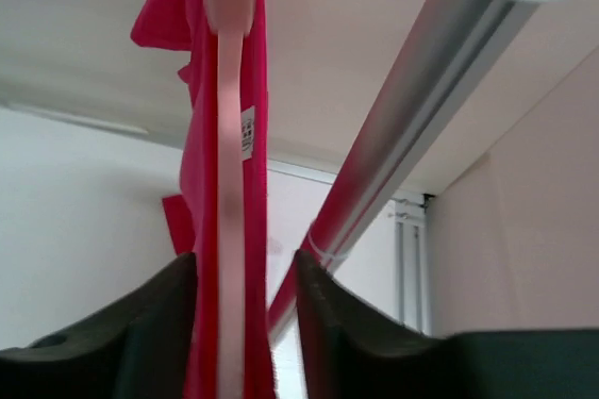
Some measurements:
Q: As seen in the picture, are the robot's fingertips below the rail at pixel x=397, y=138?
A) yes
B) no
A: A
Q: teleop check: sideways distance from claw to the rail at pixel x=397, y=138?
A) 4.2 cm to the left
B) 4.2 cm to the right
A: B
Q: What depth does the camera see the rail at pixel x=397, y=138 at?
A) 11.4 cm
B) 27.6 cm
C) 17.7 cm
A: A
